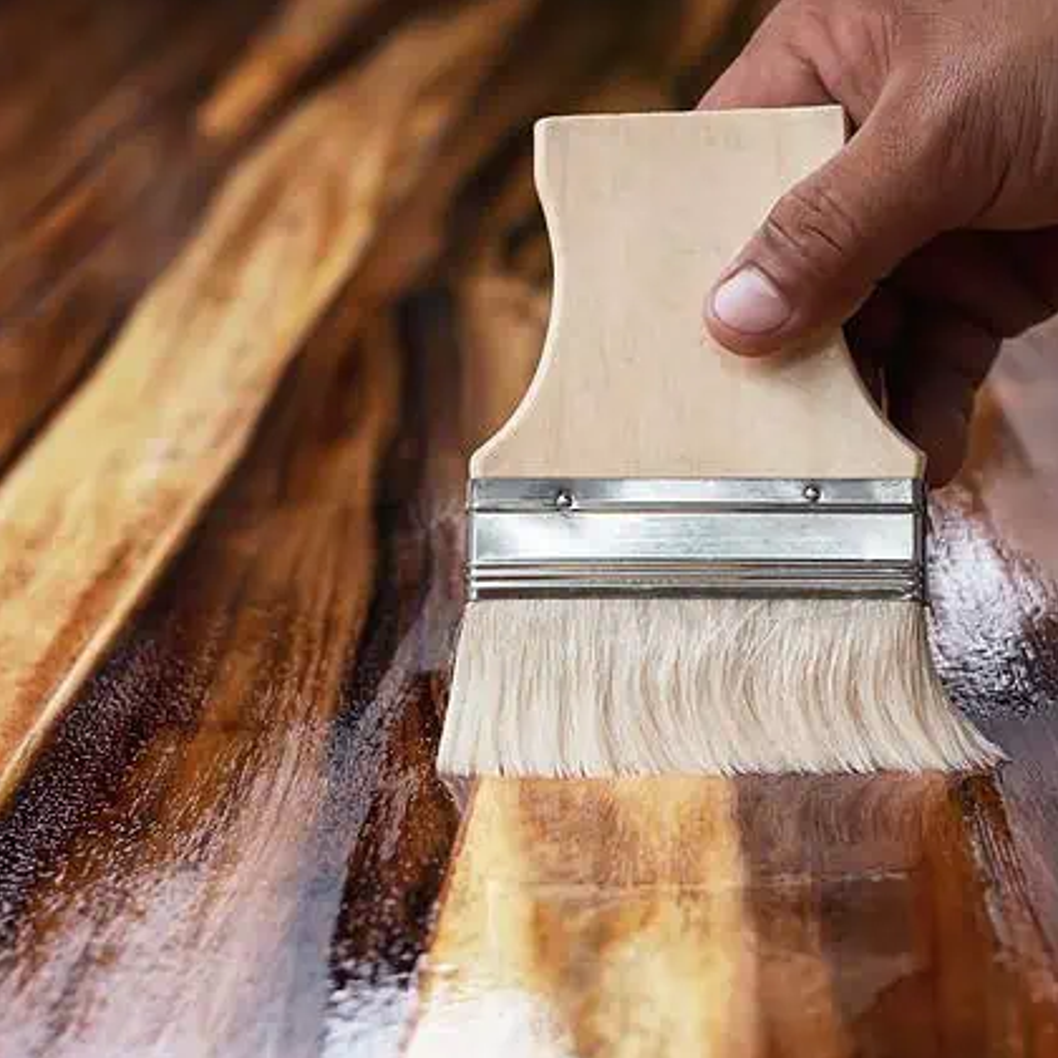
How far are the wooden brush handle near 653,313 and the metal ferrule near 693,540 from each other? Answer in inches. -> 2.1 inches.
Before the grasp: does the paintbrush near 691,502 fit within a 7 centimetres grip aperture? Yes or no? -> No.
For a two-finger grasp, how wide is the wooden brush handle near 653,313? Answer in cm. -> 8.1 centimetres.
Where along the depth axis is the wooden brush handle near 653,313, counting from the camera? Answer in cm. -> 71.5 centimetres.
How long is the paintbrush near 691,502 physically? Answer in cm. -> 14.4 centimetres.
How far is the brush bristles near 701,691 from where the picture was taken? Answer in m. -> 0.686 metres.
